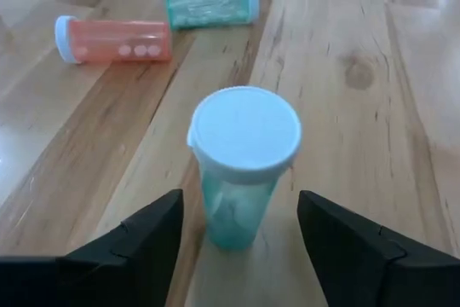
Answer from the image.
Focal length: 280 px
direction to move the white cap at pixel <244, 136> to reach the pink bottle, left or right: left
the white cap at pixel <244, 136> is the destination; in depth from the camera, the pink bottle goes closer
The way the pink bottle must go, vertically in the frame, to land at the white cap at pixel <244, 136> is down.
